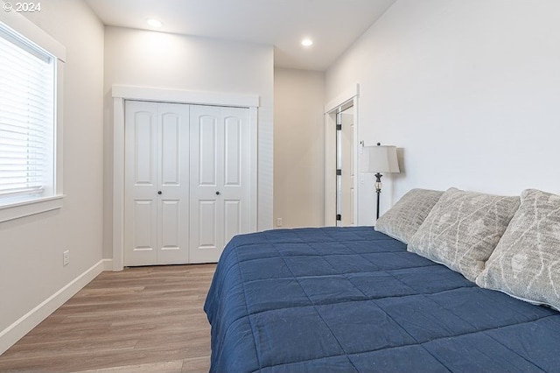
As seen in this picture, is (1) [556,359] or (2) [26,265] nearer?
(1) [556,359]

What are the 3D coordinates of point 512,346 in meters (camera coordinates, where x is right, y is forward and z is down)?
(0.62, 0.75, 0.42)

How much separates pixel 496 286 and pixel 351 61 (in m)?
3.18

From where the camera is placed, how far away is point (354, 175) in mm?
3504

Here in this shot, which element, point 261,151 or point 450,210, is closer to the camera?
point 450,210

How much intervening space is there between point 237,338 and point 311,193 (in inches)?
143

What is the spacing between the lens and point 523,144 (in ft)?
5.16

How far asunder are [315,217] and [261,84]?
210cm

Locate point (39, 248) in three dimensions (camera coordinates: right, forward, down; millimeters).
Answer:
(-1765, 2062, 453)

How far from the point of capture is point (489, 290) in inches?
43.7

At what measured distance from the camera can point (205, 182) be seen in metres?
3.44

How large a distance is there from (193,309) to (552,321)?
2.15 m

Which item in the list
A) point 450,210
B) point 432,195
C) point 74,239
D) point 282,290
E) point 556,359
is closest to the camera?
point 556,359

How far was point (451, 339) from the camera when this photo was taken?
773mm

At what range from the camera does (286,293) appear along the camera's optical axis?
102 centimetres

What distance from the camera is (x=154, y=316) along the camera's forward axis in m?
2.14

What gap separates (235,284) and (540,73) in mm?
1887

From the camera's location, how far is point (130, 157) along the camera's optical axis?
3.25m

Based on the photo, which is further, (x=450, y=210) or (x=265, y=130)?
(x=265, y=130)

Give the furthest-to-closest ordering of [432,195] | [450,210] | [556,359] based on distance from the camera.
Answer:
[432,195]
[450,210]
[556,359]

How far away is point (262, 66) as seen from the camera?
11.6 feet

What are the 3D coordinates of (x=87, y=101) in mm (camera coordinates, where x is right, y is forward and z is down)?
(-1907, 2773, -843)

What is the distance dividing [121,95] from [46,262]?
6.18ft
